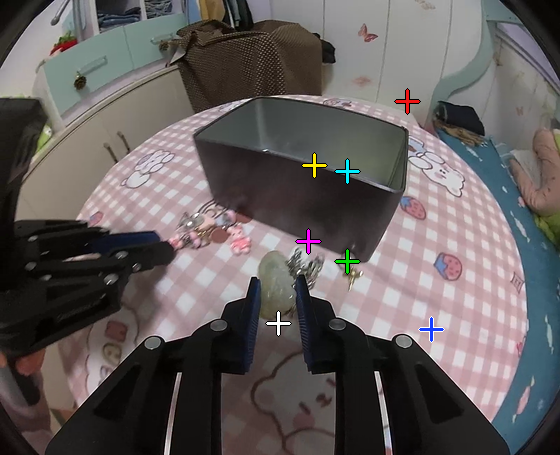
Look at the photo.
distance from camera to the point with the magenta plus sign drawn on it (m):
0.16
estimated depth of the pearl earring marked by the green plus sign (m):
0.14
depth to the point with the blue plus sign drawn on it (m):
0.11
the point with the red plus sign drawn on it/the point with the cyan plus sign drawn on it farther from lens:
point with the red plus sign drawn on it
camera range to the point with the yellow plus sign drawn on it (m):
0.11
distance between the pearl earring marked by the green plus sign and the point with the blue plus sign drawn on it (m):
0.08
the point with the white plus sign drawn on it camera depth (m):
0.13
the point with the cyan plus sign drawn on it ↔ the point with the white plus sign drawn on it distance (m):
0.16
